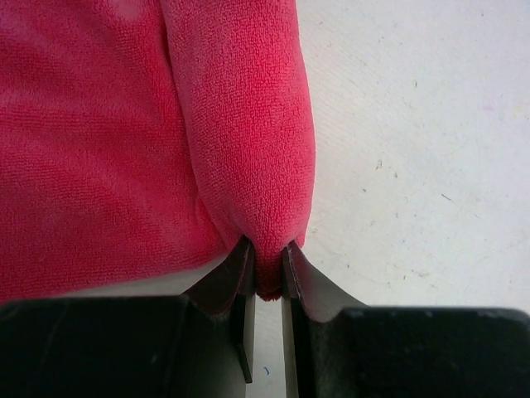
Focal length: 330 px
**Question:** If the gripper moves 18 mm in the direction it points, is it still short of the towel at (157,140), or not?
**Answer:** yes

